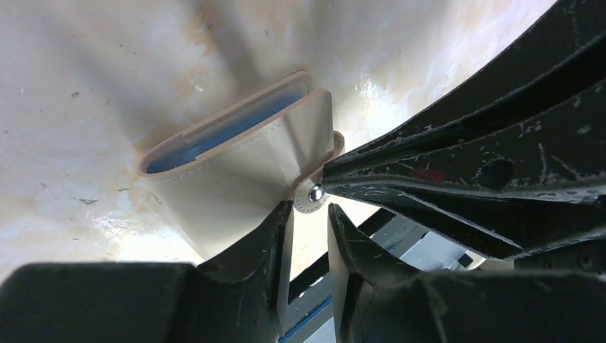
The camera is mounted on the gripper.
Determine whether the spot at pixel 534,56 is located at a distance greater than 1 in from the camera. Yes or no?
Yes
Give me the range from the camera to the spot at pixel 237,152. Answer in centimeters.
11.2 cm from the camera.
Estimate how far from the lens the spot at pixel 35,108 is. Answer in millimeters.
About 83 mm from the camera.
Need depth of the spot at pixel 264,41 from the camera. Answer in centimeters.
The camera is 11.2 cm from the spot at pixel 264,41.
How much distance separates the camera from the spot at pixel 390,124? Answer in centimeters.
About 20.0 cm.
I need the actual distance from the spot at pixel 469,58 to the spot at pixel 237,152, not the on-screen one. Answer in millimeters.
About 182 mm apart.
